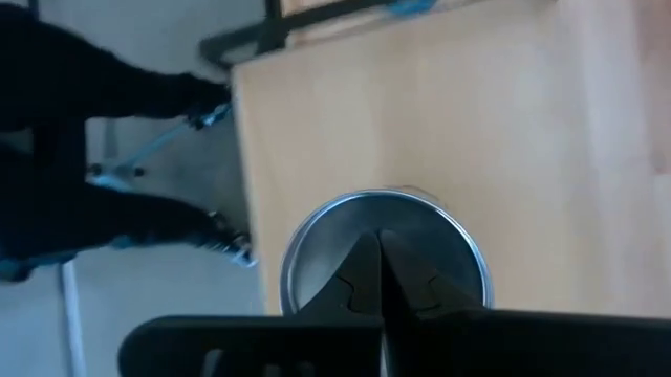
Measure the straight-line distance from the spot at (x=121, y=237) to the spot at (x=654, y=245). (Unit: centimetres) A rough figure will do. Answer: 85 cm
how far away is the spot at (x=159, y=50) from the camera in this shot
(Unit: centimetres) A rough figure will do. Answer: 130 cm
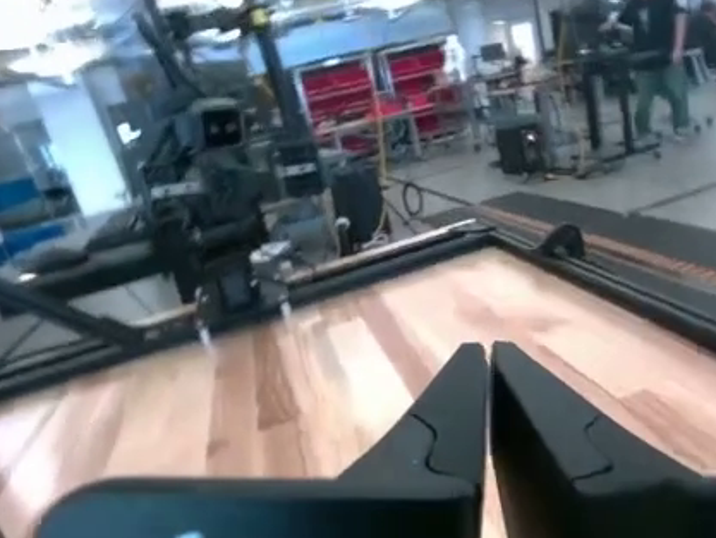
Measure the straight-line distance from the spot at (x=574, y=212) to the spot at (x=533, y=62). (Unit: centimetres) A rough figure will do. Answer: 154 cm
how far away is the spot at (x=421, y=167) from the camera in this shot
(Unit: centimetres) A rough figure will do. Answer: 492 cm
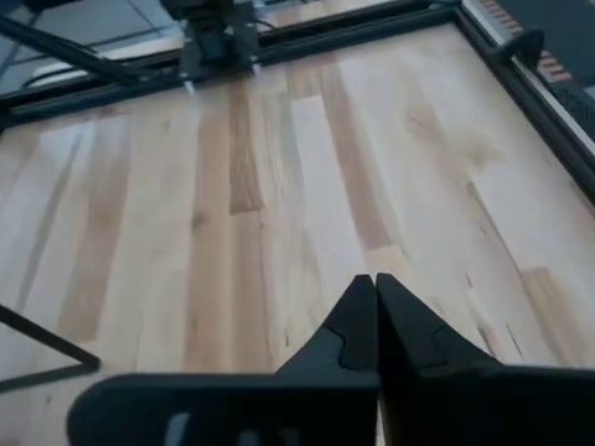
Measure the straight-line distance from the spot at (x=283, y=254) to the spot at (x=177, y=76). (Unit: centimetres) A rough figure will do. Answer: 39 cm
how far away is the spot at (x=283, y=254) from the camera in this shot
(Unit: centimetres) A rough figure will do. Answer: 41 cm
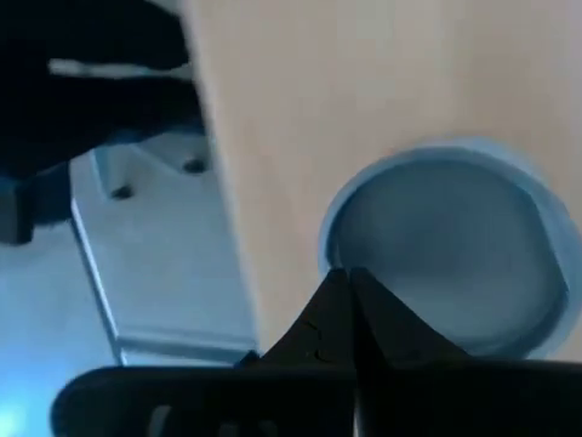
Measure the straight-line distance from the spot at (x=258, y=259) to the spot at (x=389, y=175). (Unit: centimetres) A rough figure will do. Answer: 7 cm
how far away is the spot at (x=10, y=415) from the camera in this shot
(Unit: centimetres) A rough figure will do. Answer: 259 cm
